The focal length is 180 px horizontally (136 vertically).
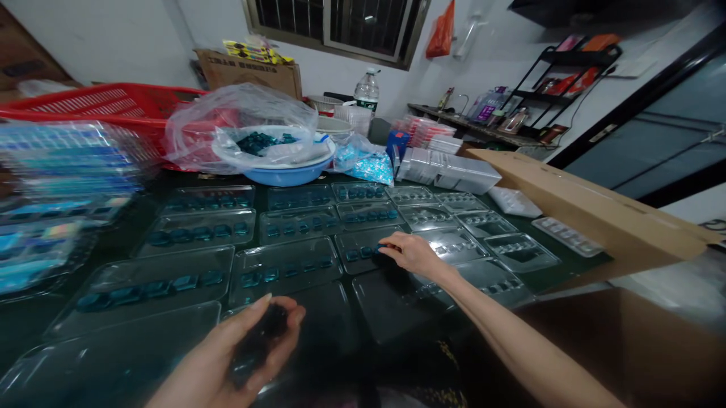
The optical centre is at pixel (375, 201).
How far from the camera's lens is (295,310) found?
18.0cm

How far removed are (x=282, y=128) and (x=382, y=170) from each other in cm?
32.8

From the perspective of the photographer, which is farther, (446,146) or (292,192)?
(446,146)

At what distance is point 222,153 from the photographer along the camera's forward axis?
0.34 m

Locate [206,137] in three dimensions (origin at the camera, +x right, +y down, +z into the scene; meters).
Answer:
(-0.315, -0.157, 0.334)

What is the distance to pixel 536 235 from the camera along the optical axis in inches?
19.38

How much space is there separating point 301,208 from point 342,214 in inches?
3.81

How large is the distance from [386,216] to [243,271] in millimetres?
301

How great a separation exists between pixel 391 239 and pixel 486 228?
0.32 metres

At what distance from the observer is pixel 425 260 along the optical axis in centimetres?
26.2

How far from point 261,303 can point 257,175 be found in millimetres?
405

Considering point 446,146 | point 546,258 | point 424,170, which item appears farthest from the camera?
point 446,146

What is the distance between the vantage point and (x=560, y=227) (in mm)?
540

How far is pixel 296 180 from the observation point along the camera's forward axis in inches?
19.11

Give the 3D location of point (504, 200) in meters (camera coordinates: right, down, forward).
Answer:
(0.427, 0.005, 0.590)

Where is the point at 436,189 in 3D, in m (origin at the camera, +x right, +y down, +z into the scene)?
(0.220, -0.049, 0.638)

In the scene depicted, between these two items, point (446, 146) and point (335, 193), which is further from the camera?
point (446, 146)

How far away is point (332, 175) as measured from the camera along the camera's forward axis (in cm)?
58.6

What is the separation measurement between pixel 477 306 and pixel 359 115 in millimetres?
945

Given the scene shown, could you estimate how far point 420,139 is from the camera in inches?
33.01

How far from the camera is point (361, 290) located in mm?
283

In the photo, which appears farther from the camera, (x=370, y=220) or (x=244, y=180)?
(x=244, y=180)

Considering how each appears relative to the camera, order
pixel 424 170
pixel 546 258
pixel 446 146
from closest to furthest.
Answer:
pixel 546 258
pixel 424 170
pixel 446 146
